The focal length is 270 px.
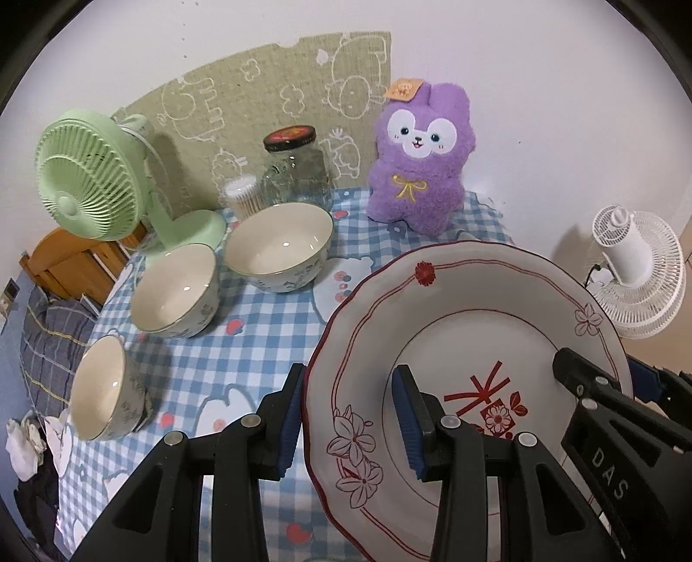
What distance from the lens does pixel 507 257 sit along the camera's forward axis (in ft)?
0.439

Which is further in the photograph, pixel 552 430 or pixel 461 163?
pixel 461 163

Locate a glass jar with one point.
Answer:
[296,173]

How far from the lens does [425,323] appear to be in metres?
0.139

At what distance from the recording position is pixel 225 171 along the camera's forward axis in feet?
1.318

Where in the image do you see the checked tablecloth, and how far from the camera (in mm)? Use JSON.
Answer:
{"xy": [260, 337], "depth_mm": 285}

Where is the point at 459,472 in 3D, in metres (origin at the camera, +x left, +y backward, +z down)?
(-0.028, -0.054, 0.044)

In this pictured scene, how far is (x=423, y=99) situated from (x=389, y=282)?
0.304 m

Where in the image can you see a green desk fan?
(91, 182)

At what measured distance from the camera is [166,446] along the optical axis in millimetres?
57

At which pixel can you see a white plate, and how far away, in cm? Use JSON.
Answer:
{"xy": [467, 303], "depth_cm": 14.1}

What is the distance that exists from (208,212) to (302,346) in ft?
1.101

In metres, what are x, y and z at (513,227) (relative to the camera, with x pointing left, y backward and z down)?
(-0.361, -0.488, -0.163)

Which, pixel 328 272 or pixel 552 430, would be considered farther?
pixel 328 272

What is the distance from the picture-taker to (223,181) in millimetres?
418

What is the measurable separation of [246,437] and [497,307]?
0.142 m

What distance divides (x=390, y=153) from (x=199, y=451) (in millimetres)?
354

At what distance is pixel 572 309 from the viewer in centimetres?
11.6

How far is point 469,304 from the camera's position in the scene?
0.462ft

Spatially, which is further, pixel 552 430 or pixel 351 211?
pixel 351 211

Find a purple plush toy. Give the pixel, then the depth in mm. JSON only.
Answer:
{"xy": [418, 173], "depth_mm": 300}

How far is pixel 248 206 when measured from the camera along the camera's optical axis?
38.3 centimetres
